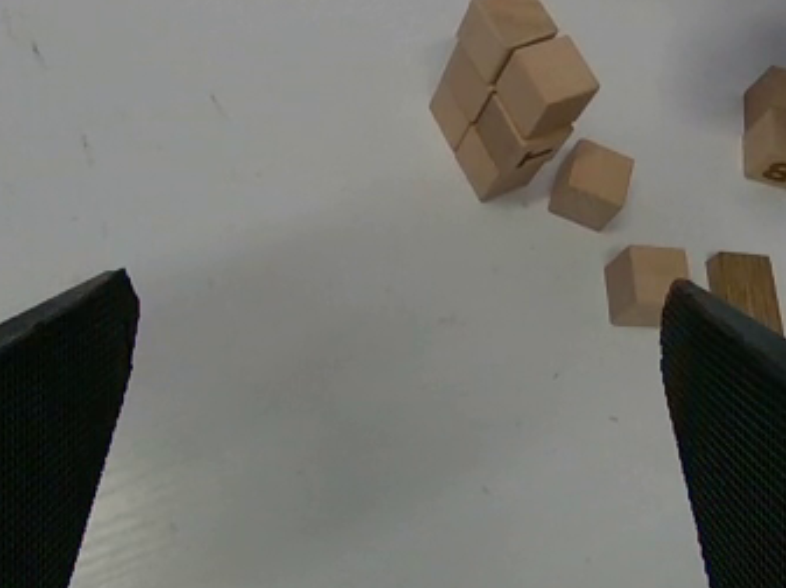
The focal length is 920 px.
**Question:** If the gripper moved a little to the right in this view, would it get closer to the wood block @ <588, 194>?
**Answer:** yes

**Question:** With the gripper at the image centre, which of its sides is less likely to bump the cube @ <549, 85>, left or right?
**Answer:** left

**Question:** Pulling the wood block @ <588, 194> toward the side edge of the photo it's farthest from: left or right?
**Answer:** left

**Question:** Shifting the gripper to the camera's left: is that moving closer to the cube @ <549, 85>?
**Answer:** no

